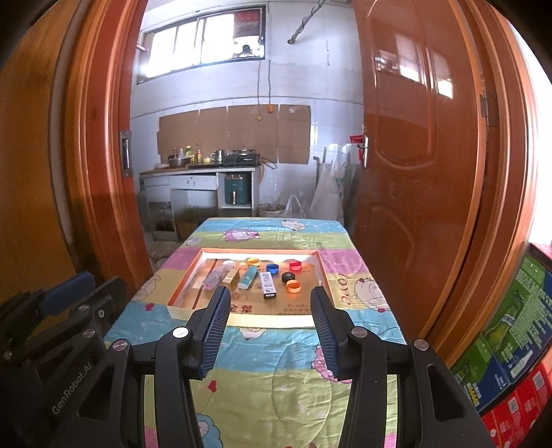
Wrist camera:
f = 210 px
**If you measured straight from the point at x=377, y=216 to the point at x=126, y=348 with a ruler, what would you get? [mm] Digits only.**
1064

**Compare the point at x=126, y=348 with the point at x=334, y=381: which one is closer to the camera?**
point at x=126, y=348

**Next, the distance between the point at x=315, y=332 and the point at x=267, y=212. [mm] Digits only.**
1822

**If you stretched a string from the point at x=293, y=129 straight to the point at x=132, y=207, how long would it be? [mm] Digits only.**
2053

**What depth would a depth sensor at the camera report for the point at x=377, y=216? [mm] Digits only.**
947

**is the point at x=132, y=207 further away than 1000 mm from cam**
no

